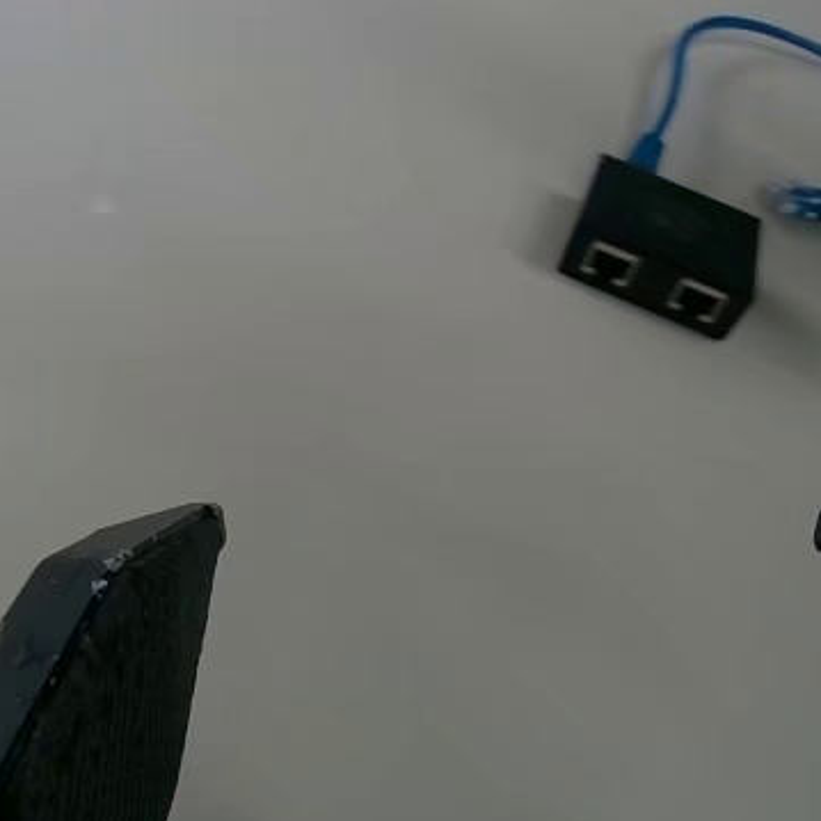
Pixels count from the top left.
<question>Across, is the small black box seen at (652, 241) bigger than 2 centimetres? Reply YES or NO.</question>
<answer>YES.</answer>
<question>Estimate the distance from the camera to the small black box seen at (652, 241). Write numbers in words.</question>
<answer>Twenty-three centimetres.</answer>
